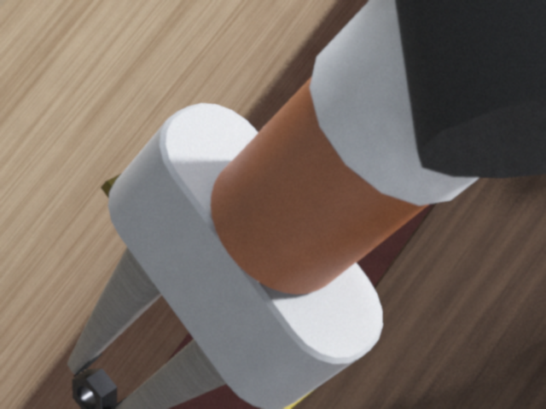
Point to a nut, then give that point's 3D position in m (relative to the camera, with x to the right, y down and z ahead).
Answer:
[94, 390], at (-0.081, 0.084, 0.539)

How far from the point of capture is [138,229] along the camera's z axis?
17.47 inches

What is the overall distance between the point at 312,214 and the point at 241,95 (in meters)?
0.729

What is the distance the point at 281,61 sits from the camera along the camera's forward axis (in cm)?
116.2

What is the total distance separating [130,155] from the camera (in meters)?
0.890

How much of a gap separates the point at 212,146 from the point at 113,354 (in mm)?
967

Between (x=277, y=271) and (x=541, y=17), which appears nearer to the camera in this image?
(x=541, y=17)

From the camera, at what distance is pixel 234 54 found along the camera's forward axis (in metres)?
0.977

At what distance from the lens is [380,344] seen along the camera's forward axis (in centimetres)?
92.6

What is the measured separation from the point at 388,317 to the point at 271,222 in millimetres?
554

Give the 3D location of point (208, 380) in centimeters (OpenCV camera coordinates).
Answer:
(-2.5, 7.0, 47.2)

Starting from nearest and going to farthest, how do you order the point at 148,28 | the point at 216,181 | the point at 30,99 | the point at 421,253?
1. the point at 216,181
2. the point at 30,99
3. the point at 148,28
4. the point at 421,253

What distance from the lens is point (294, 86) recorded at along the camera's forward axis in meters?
1.312

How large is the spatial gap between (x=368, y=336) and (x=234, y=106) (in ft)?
2.263

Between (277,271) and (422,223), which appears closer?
(277,271)

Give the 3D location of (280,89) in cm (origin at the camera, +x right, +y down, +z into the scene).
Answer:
(0.8, -12.1, 124.7)

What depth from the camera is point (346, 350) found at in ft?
1.380

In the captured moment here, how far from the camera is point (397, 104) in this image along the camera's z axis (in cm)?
33.6
